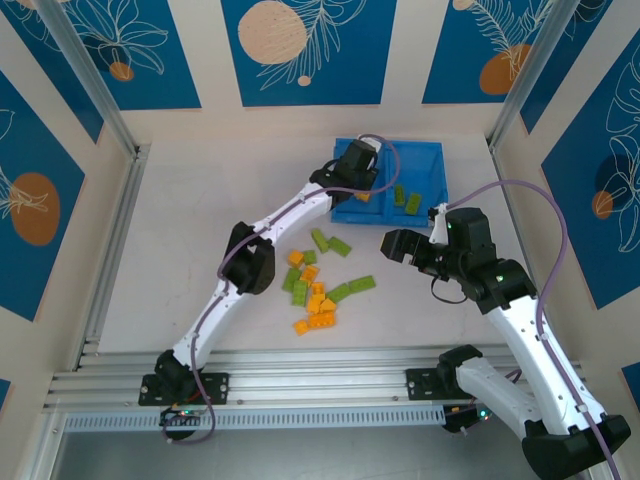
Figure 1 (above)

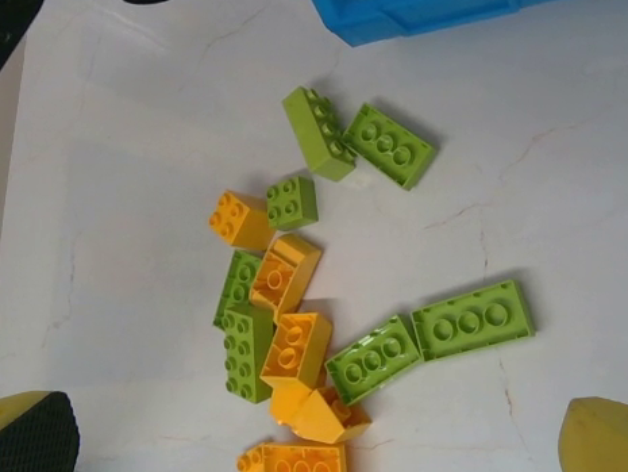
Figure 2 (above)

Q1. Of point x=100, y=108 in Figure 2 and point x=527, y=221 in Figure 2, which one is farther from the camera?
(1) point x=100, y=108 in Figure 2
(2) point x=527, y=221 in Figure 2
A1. 1

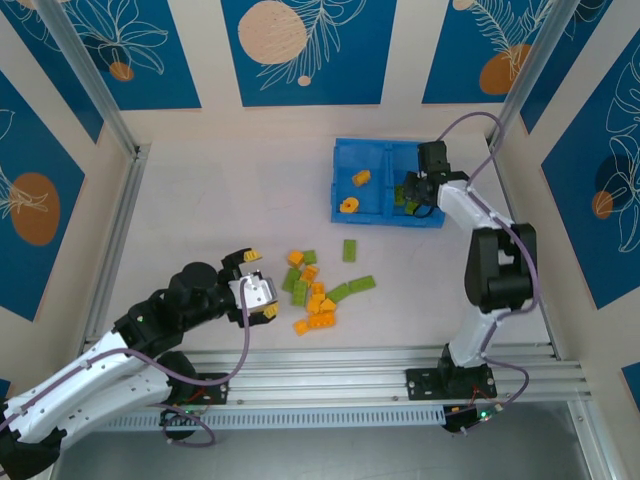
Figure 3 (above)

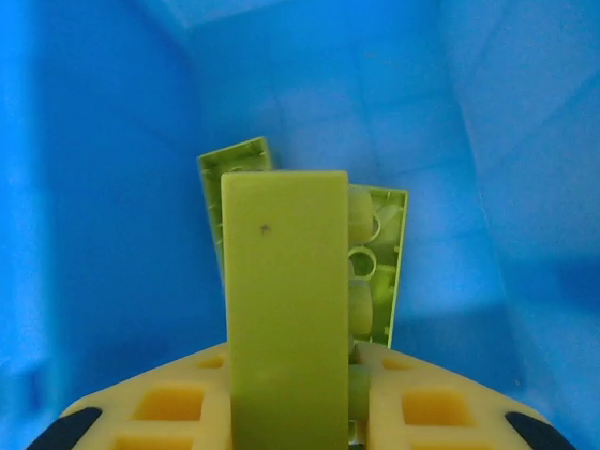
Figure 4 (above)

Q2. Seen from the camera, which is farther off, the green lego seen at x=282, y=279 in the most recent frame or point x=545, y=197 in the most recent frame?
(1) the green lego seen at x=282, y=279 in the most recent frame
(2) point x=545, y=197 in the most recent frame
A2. 2

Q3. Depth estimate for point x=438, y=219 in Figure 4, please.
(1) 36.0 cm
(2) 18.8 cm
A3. 2

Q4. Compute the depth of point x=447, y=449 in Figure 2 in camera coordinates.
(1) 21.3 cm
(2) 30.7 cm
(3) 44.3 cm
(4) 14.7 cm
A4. 2

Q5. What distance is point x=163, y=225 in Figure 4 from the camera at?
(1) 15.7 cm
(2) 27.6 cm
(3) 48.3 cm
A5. 1

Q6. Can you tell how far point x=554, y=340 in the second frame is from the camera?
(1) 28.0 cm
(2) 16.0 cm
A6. 1

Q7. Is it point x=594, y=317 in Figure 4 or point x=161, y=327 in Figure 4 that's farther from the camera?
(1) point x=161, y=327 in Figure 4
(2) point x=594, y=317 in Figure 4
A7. 1

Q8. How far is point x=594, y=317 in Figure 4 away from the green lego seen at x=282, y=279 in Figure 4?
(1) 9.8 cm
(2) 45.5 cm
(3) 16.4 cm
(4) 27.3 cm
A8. 1

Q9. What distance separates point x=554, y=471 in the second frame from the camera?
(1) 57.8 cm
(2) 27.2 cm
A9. 2

